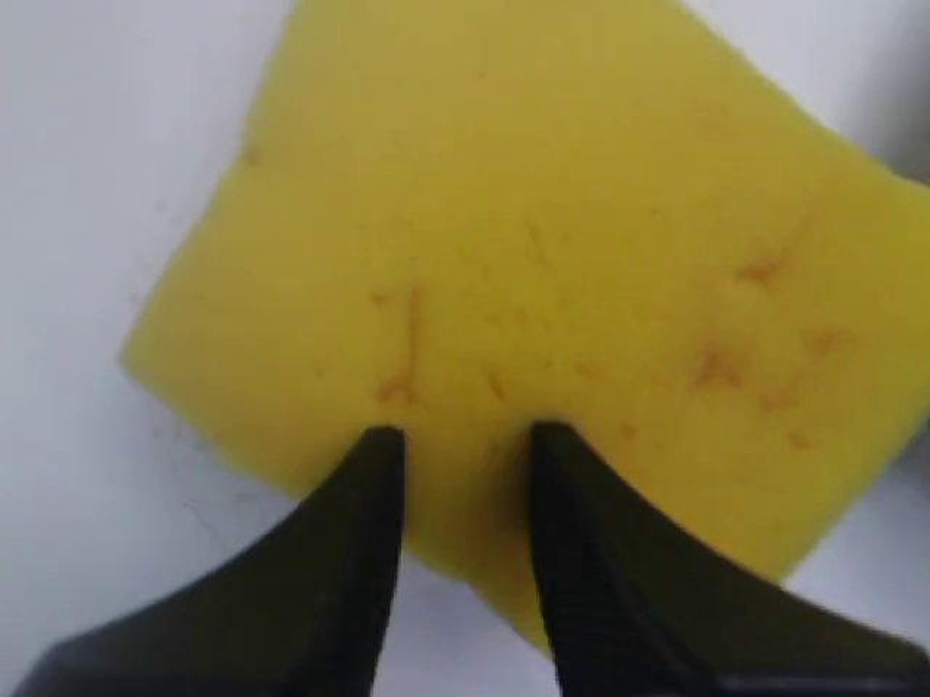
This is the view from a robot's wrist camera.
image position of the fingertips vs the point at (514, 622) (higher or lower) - Higher.
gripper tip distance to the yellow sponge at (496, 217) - 5.0 centimetres.
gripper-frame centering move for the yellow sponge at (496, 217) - Right: 0.4 centimetres / up: 4.4 centimetres.
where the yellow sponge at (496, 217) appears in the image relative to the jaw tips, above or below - Above.
